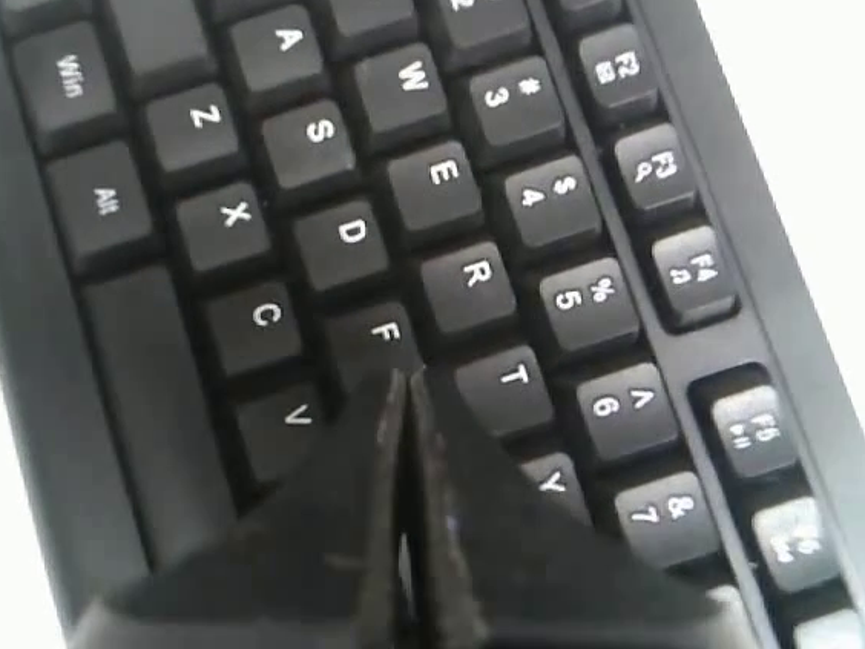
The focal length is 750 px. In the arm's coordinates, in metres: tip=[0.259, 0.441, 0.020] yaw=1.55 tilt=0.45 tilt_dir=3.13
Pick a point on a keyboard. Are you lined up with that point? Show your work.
Keyboard: at (281, 155)
Where the gripper would land: (406, 455)
Error right in the image ≈ -0.023 m
Error up in the image ≈ 0.052 m
Image right, in the arm's axes = (cos(yaw), sin(yaw)) = (cos(1.55), sin(1.55)) = (0.021, 1.000)
Image up, in the arm's axes = (-sin(yaw), cos(yaw)) = (-1.000, 0.021)
Move = error right × image right + error up × image up = -0.023 × (0.021, 1.000) + 0.052 × (-1.000, 0.021) = (-0.052, -0.022) m
Goal = tip + move = (0.259, 0.441) + (-0.052, -0.022) = (0.207, 0.419) m
Distance to move = √((-0.052)² + (-0.022)²) = 0.056 m
Lined up (within 0.02 m)? 0.056 ≥ 0.02, so no
